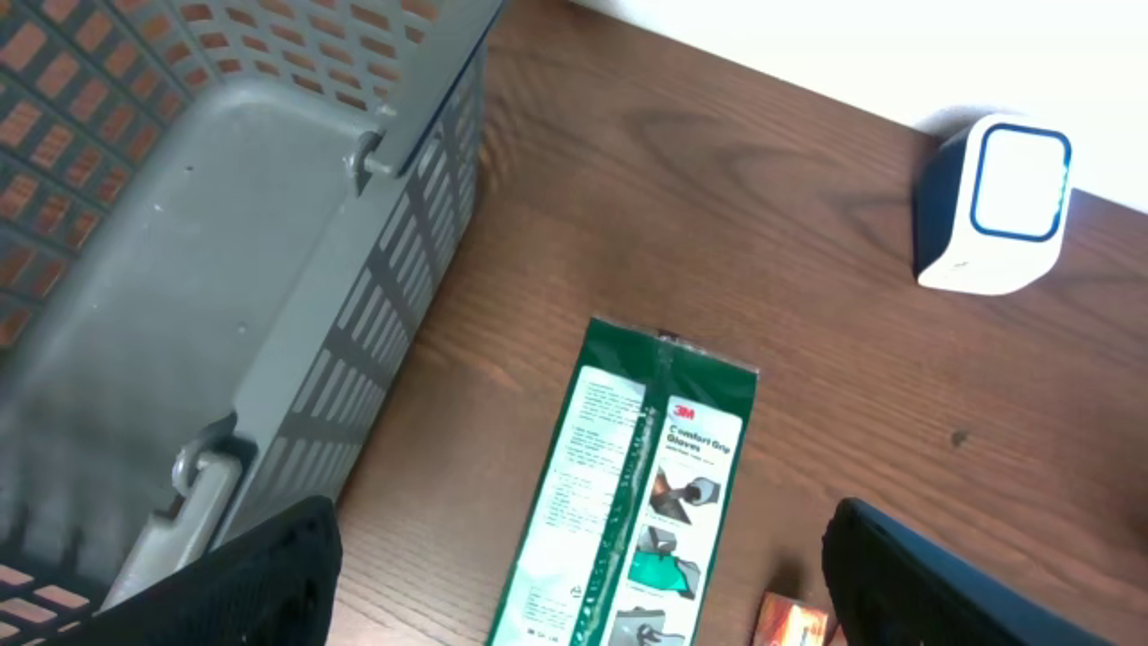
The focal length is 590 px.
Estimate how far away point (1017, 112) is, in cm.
48.0
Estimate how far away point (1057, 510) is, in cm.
45.5
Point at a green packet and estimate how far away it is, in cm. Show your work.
Location: (612, 567)
Endpoints: (542, 479), (720, 534)
Size in pixels = √((720 − 542)² + (534 − 479)²) = 186 px
True size ≈ 13.5 cm
Depth = focal length × true size / size in pixels = 590 × 13.5 / 186 = 42.8 cm
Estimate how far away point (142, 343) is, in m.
0.404
